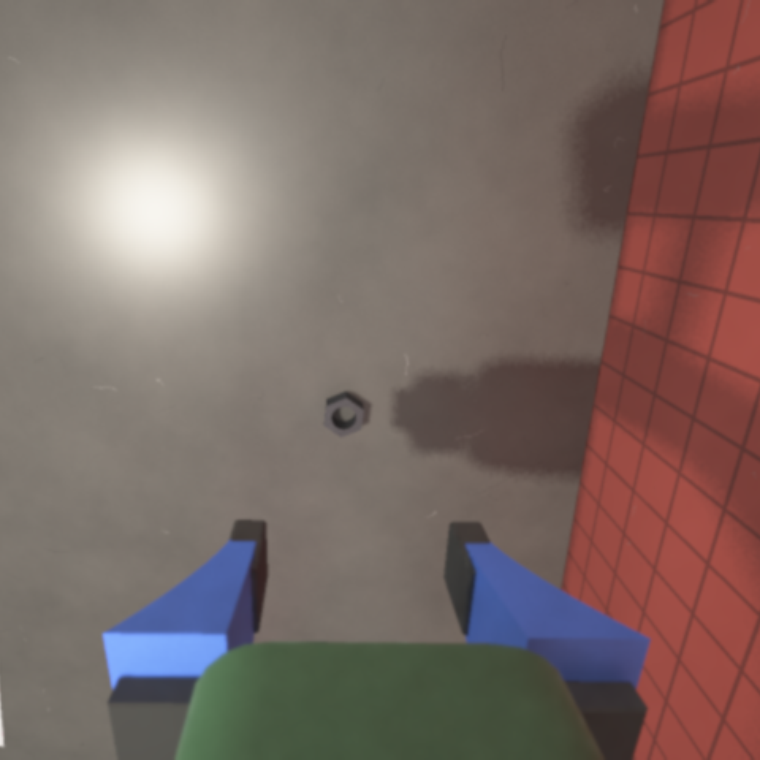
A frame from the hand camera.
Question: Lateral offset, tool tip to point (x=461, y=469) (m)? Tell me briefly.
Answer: Just about 0.066 meters to the right.

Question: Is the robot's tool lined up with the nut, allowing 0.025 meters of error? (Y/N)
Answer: Y

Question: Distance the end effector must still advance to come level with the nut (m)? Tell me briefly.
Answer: Roughly 0.117 meters ahead of the tips.

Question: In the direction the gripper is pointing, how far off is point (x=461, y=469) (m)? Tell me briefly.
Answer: 0.122 meters more.

